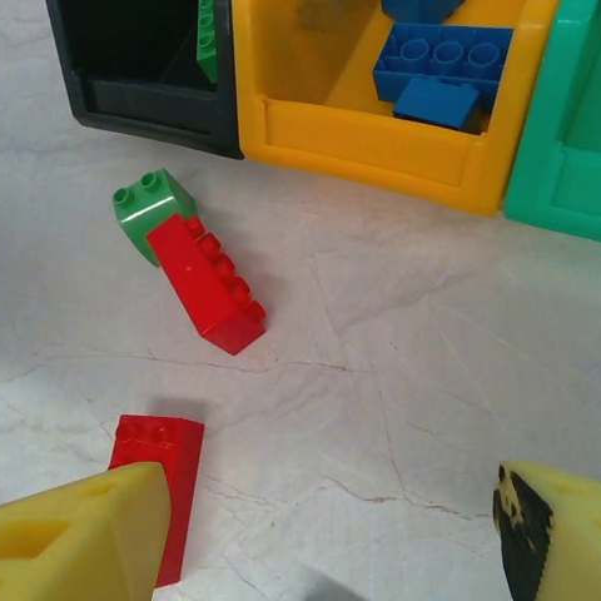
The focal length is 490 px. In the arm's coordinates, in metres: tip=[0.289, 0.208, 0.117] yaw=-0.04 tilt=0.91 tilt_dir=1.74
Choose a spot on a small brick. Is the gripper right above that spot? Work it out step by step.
Small brick: at (153, 207)
Spot straight below the gripper: (402, 505)
Error right in the picture ≈ -0.108 m
Error up in the picture ≈ 0.136 m
Picture right, in the arm's axes = (cos(yaw), sin(yaw)) = (cos(-0.04), sin(-0.04)) = (0.999, -0.040)
Picture up, in the arm's axes = (-sin(yaw), cos(yaw)) = (0.040, 0.999)
Move = error right * picture right + error up * picture up = -0.108 * (0.999, -0.040) + 0.136 * (0.040, 0.999) = (-0.102, 0.140) m
Target = tip + move = (0.289, 0.208) + (-0.102, 0.140) = (0.187, 0.348) m
Distance to move = sqrt((-0.102)^2 + 0.140^2) = 0.173 m
Lined up (within 0.02 m)? 0.173 >= 0.02, so no
